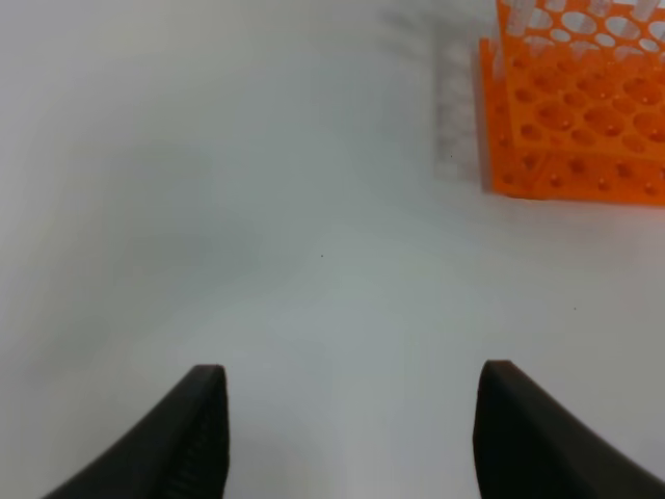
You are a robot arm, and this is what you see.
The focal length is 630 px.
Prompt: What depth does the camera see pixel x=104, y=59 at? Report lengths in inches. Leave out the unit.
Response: 19.9

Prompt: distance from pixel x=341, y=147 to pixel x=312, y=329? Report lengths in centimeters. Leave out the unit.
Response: 15.6

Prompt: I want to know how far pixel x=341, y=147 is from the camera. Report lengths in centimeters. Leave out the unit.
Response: 48.4

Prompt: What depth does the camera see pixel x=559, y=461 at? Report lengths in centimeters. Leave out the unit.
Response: 11.3

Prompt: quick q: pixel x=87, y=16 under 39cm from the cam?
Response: no

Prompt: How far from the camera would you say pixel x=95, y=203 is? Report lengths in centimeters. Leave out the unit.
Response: 43.1

